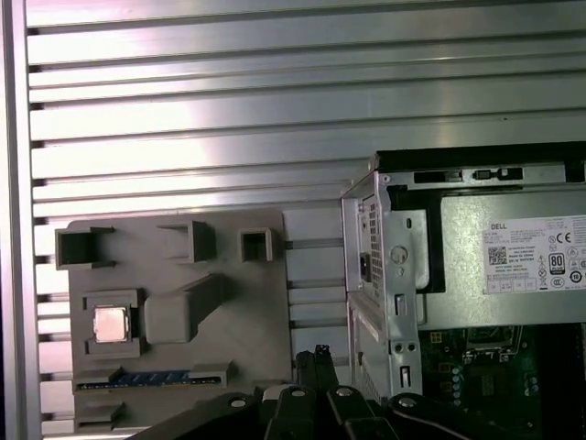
Operator: Depth of the memory stick at pixel (151,378) from the viewer?
Robot: about 34.4 cm
Operator: Pixel (449,58) — depth?
Robot: about 37.3 cm
Operator: how far apart the memory stick at pixel (151,378) and the cpu at pixel (112,324)
Robot: about 6.4 cm
Operator: Check whether the distance from the camera to the cpu at pixel (112,324) exceeds 76 cm. Yes or no?
Robot: no
Operator: Find the depth of pixel (280,306).
Robot: about 36.1 cm
Operator: Now find how far pixel (449,58) is from pixel (248,170).
Robot: about 23.8 cm
Operator: Give me the depth of pixel (162,107).
Robot: about 37.4 cm
